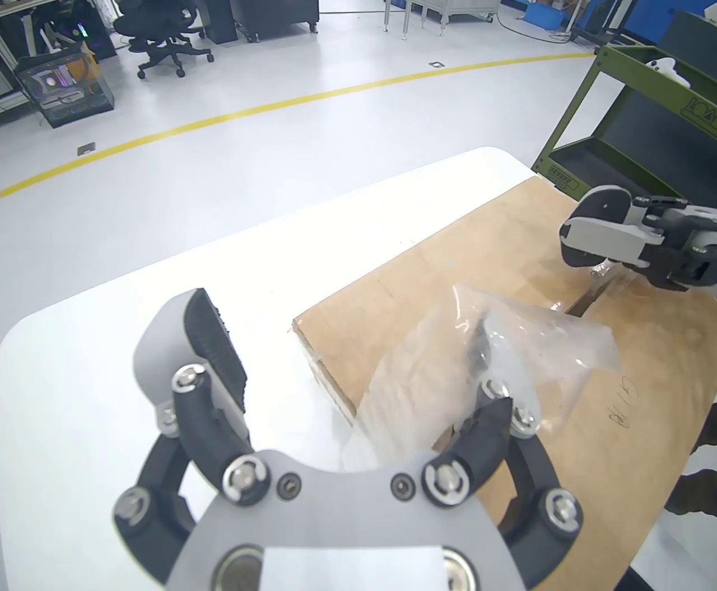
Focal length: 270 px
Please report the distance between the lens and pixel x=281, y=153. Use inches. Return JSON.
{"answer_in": 67.4}
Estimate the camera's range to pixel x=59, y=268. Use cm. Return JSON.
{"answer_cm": 118.0}
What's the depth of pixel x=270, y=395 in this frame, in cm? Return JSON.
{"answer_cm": 32.9}
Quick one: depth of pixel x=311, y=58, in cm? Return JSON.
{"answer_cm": 258.7}
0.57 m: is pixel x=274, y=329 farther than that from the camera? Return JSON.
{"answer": false}
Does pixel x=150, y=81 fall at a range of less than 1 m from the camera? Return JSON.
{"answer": false}
